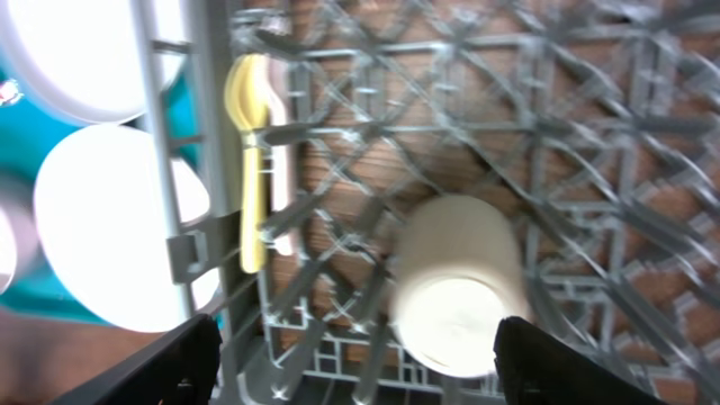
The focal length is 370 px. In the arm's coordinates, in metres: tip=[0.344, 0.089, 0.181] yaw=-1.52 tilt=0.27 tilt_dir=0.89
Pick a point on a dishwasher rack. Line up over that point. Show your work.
Dishwasher rack: pixel (636, 83)
Where the gripper would land: (407, 190)
Error right in the picture ~ 0.133 m
Error up in the picture ~ 0.071 m
Picture right, in the arm's axes = (cos(yaw), sin(yaw)) = (cos(-1.52), sin(-1.52)) = (0.051, -0.999)
Picture up, in the arm's axes = (-sin(yaw), cos(yaw)) = (0.999, 0.051)
Move = error right * picture right + error up * picture up = 0.133 * (0.051, -0.999) + 0.071 * (0.999, 0.051) = (0.078, -0.129) m
Goal = tip + move = (0.344, 0.089) + (0.078, -0.129) = (0.422, -0.040) m
Length of the move = sqrt(0.078**2 + (-0.129)**2) = 0.151 m
Lined up to begin with (within 0.02 m)? 0.151 >= 0.02, so no
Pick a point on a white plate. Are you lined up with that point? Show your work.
White plate: pixel (98, 201)
Where the gripper would land: (407, 190)
Error right in the picture ~ -0.278 m
Error up in the picture ~ -0.025 m
Picture right, in the arm's axes = (cos(yaw), sin(yaw)) = (cos(-1.52), sin(-1.52)) = (0.051, -0.999)
Picture up, in the arm's axes = (-sin(yaw), cos(yaw)) = (0.999, 0.051)
Move = error right * picture right + error up * picture up = -0.278 * (0.051, -0.999) + (-0.025) * (0.999, 0.051) = (-0.039, 0.276) m
Goal = tip + move = (0.344, 0.089) + (-0.039, 0.276) = (0.305, 0.365) m
Length of the move = sqrt((-0.039)**2 + 0.276**2) = 0.279 m
Lined up (within 0.02 m)? 0.279 >= 0.02, so no
